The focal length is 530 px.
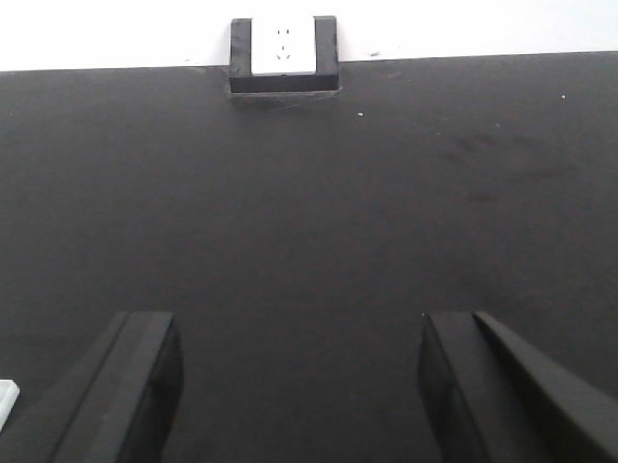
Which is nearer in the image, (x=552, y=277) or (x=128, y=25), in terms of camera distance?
(x=552, y=277)

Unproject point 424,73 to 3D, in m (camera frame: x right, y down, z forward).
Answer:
(0.162, -0.223, 0.749)

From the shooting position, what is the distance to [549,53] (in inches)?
30.68

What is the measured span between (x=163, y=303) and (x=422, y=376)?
0.367 metres

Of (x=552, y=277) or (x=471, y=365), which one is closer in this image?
(x=471, y=365)

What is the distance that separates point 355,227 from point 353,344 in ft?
0.445

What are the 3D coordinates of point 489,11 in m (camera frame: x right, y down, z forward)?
(0.250, -0.306, 0.741)

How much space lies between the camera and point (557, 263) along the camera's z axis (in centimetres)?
47.6

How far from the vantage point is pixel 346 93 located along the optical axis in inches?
28.15

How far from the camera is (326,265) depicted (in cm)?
48.1

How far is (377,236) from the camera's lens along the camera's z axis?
50.8cm

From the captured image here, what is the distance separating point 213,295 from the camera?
1.503 ft

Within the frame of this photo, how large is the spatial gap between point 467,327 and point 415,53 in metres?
0.738

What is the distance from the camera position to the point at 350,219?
1.732 feet

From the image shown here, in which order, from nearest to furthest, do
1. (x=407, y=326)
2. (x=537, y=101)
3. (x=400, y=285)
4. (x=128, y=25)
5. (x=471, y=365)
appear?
(x=471, y=365) → (x=407, y=326) → (x=400, y=285) → (x=537, y=101) → (x=128, y=25)

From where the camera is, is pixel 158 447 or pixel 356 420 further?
pixel 356 420

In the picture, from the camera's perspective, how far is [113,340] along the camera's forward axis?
10.4 centimetres

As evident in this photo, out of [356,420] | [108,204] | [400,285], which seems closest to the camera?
[356,420]

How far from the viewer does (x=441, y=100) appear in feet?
2.272

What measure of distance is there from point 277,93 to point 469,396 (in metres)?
0.666

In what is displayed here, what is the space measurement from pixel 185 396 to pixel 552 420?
343 millimetres

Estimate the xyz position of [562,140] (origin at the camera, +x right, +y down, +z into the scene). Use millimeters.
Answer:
(288, -105, 618)

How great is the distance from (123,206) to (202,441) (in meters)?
0.278
